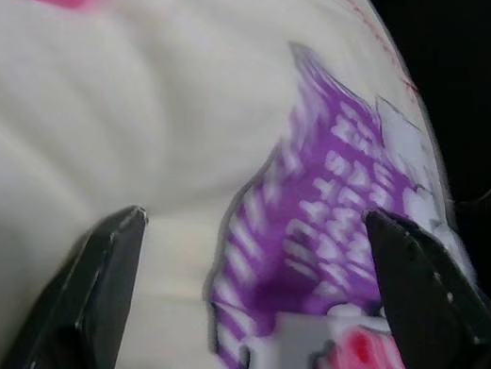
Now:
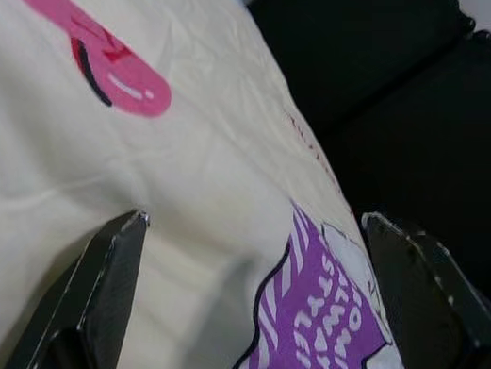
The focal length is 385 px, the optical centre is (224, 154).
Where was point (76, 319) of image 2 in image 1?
on the gripper
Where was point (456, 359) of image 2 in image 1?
on the gripper
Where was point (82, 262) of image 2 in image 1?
on the gripper
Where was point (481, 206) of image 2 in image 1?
out of view
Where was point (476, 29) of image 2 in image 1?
out of view
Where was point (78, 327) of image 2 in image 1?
on the gripper
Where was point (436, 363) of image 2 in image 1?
on the gripper
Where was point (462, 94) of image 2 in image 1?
out of view
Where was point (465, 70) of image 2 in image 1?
out of view
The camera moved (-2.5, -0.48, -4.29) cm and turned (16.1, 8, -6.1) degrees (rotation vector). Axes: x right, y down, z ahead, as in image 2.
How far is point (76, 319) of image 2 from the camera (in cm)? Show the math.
In image 1: it moves with the camera, so can't triangulate
Estimated depth ≈ 6.8 cm
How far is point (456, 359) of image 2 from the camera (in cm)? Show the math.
In image 1: it moves with the camera, so can't triangulate
Estimated depth ≈ 6.8 cm
